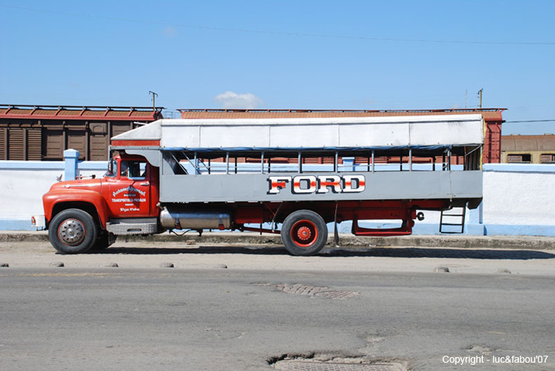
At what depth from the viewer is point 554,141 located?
109 feet

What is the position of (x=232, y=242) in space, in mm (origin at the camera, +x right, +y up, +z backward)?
(-1319, -1651, -15633)

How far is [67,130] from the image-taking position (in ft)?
80.8

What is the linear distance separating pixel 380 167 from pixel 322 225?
4.31 meters

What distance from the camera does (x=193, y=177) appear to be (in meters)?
12.2

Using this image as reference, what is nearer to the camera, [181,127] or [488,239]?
[181,127]

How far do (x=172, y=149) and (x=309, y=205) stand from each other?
11.2ft

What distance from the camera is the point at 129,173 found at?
12.6 meters

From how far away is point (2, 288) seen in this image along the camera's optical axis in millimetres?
7605

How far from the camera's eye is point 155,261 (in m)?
11.1

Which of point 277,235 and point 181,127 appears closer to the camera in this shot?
point 181,127

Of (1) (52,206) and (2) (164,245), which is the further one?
(2) (164,245)

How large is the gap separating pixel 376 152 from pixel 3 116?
19.4 m

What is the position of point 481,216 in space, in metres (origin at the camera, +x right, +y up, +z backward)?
(6.36, -0.95, -16.83)

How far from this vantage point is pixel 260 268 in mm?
10117

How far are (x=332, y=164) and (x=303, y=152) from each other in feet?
9.74

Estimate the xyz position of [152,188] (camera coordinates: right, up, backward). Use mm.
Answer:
(-2905, -65, -12562)

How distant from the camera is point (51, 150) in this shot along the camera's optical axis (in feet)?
81.4

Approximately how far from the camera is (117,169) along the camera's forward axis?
12570mm

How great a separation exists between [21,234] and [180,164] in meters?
6.47

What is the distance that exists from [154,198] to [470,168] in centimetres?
736
